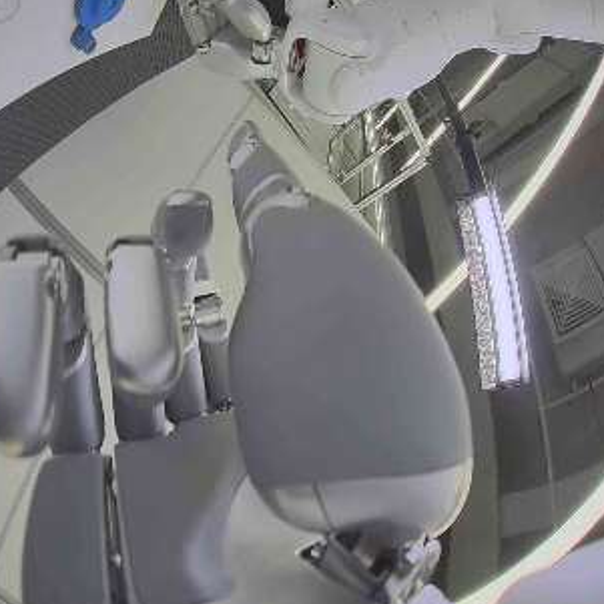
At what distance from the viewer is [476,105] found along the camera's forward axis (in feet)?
8.187

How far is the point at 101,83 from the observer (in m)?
0.250

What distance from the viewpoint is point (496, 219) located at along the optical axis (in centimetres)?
54.0

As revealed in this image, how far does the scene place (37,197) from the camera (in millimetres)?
651

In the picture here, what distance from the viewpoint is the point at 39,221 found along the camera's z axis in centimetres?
66.0

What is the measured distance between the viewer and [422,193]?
239.9cm

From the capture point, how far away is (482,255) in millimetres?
551

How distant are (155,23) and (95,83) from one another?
0.381 feet

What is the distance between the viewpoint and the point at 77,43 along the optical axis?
0.140 meters

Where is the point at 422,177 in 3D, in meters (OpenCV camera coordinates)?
(1.243, -0.948, 2.489)

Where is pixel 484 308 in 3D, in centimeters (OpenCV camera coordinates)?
(39.8, 2.3, 53.0)

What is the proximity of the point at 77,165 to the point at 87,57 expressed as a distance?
33.02 inches

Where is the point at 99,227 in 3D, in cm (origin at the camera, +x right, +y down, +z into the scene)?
(-79.3, -21.4, 84.6)

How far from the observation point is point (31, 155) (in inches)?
7.75
